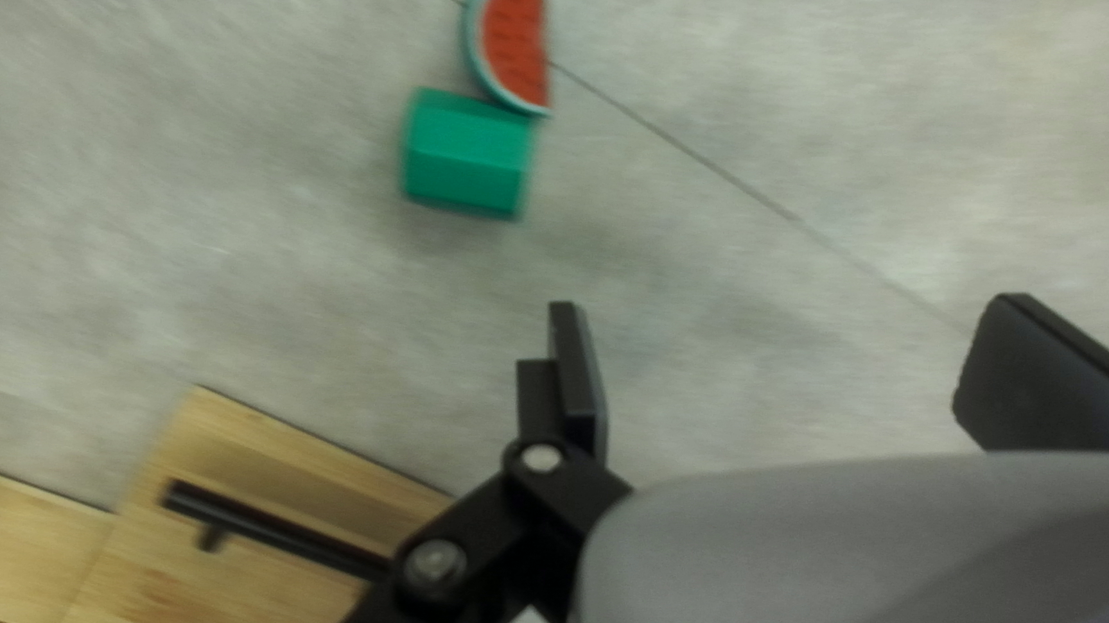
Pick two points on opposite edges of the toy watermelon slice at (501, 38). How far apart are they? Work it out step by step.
True size ≈ 2.4 cm
Opposite edges: (465, 40), (543, 37)
Size in pixels = √((543 - 465)² + (40 - 37)²) = 78 px
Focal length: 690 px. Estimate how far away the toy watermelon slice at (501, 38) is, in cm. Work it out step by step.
Depth = focal length · true size / size in pixels = 690 · 2.4 / 78 = 21.2 cm
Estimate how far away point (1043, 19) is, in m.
0.217
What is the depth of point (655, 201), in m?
0.270
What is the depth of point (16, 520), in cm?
40.1
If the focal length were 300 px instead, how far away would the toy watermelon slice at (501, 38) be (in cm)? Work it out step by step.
Depth = focal length · true size / size in pixels = 300 · 2.4 / 78 = 9.2 cm
